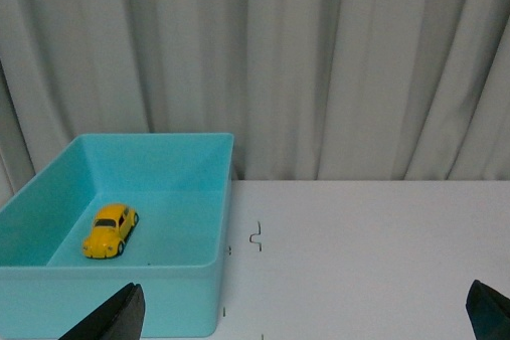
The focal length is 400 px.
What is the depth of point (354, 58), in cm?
55.3
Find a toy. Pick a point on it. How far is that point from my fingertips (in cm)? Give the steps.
Where the fingertips would meet: pixel (298, 286), depth ≈ 10.2 cm
Toy: pixel (115, 221), depth ≈ 50.9 cm
Ahead = object depth - fingertip depth = 50.9 - 10.2 = 40.7 cm
Right of the fingertips ≈ -19.7 cm
Down from the fingertips ≈ 0.4 cm
Distance = sqrt(ahead^2 + right^2 + down^2) = sqrt(40.7^2 + (-19.7)^2 + 0.4^2) = 45.2 cm
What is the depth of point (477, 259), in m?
0.525
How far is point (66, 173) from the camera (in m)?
0.556
